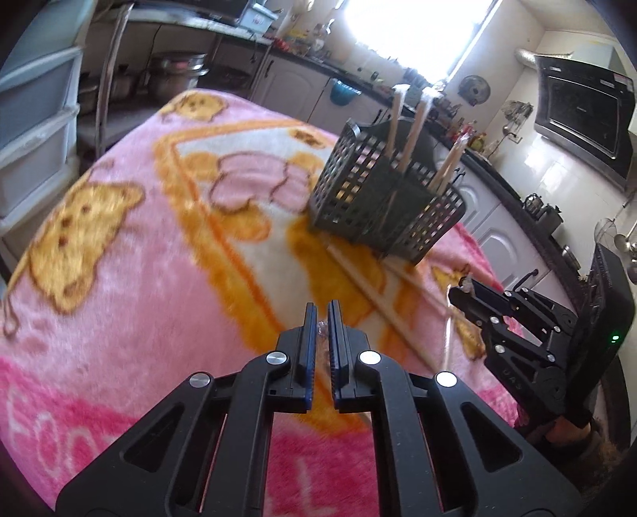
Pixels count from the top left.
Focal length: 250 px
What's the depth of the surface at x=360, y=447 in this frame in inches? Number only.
5.4
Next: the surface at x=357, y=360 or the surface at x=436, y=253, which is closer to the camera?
surface at x=357, y=360
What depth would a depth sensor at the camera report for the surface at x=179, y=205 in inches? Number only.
8.6
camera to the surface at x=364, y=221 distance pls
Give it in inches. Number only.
11.4
